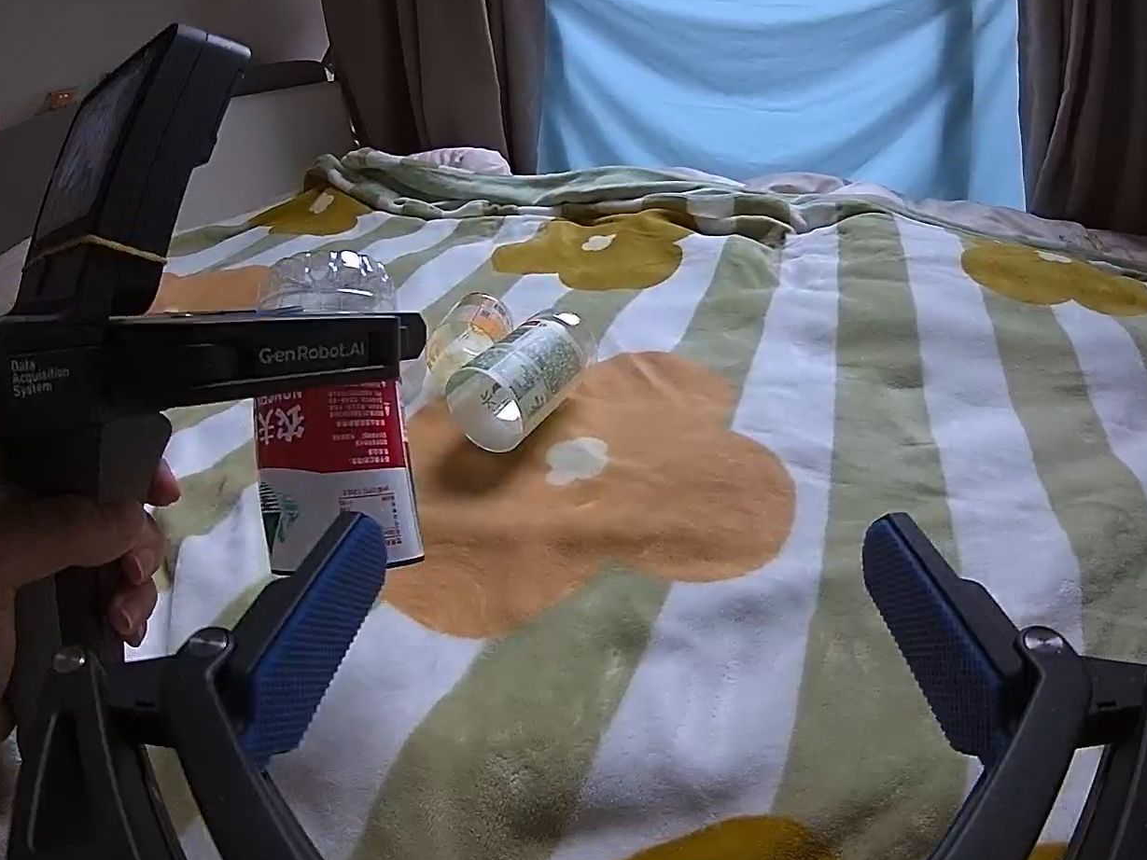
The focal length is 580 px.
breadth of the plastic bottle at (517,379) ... 5.9 cm
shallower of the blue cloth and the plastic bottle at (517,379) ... The plastic bottle
